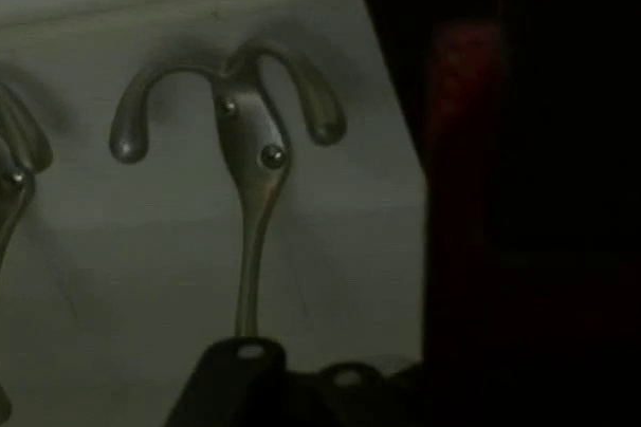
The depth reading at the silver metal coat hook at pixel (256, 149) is 229 millimeters.
